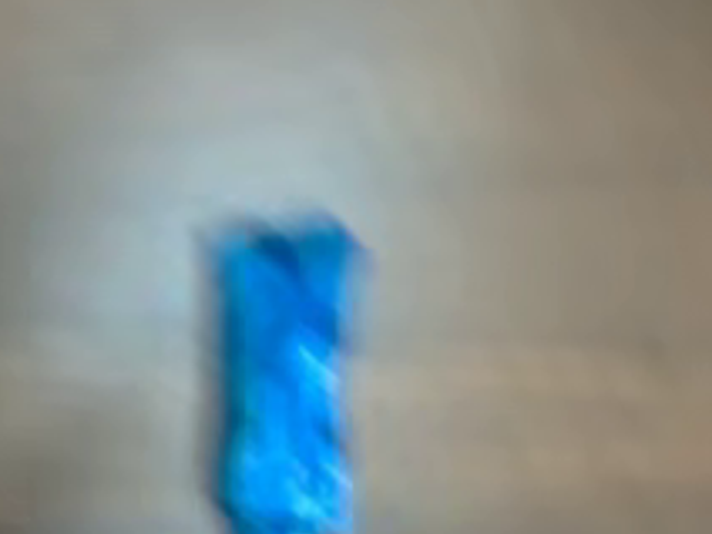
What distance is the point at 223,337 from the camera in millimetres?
453

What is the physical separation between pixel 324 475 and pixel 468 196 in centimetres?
14.3

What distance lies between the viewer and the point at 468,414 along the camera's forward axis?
483 mm

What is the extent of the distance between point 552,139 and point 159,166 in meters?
0.18

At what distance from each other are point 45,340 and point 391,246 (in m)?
0.15

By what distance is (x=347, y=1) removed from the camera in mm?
478

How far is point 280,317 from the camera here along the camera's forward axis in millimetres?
433

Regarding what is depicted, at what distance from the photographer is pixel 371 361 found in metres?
0.47

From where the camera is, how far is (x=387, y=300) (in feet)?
1.56

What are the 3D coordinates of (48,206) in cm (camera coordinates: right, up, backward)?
(-12.7, 2.5, -43.9)

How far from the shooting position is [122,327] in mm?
444

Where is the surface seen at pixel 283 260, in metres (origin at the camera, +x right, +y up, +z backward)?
(-0.030, 0.003, -0.442)

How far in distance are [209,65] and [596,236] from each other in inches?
7.44

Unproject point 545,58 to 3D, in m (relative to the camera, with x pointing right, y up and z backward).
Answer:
(0.084, 0.094, -0.502)

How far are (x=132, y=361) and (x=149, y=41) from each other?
134 millimetres

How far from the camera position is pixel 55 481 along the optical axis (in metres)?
0.43

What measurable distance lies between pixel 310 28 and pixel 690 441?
25.3 cm

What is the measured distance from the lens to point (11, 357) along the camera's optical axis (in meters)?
0.43
